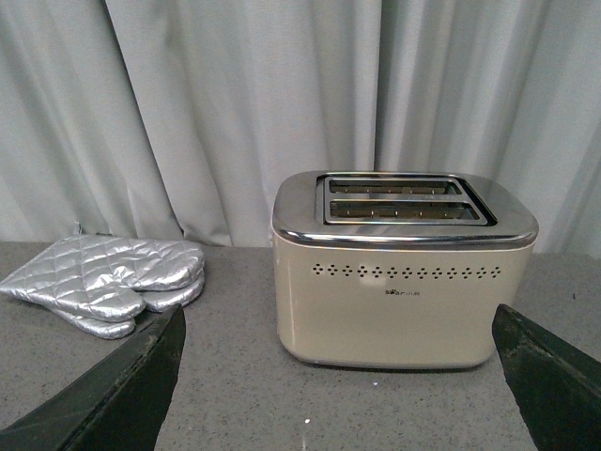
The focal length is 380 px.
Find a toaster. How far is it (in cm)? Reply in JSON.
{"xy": [397, 265], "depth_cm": 32.7}
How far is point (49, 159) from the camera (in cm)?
56.8
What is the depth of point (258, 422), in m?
0.36
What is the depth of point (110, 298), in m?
0.47
